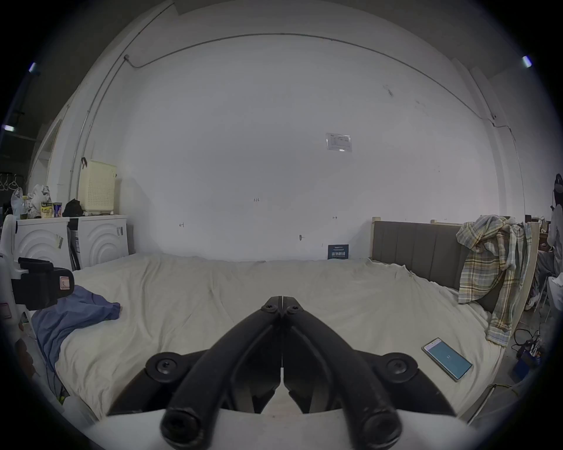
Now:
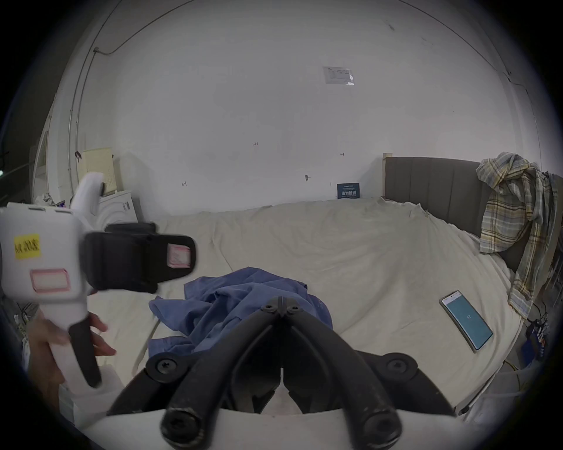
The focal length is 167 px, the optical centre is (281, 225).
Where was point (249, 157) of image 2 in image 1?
[248, 211]
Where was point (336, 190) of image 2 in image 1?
[326, 250]
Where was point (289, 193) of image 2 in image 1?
[282, 250]
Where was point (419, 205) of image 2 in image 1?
[404, 266]
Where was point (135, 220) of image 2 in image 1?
[126, 248]
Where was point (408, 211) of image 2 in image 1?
[394, 272]
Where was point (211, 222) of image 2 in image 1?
[206, 269]
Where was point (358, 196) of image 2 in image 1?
[347, 257]
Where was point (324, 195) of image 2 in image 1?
[315, 255]
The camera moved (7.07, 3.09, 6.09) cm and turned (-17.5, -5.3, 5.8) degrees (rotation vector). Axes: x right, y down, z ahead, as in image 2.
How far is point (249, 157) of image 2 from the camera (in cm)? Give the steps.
In image 1: (248, 211)
Lens distortion: small
Corrected for the turn = (248, 211) rotated by (17.5, 5.3, -5.8) degrees = (258, 160)
Parallax in x = 258 - 249 = 9 px, too small to triangulate
Estimated depth ≈ 111.7 cm
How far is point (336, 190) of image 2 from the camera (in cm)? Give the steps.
In image 1: (326, 250)
Lens distortion: small
Corrected for the turn = (326, 250) rotated by (17.5, 5.3, -5.8) degrees = (343, 193)
Parallax in x = 343 - 336 = 7 px, too small to triangulate
Estimated depth ≈ 116.7 cm
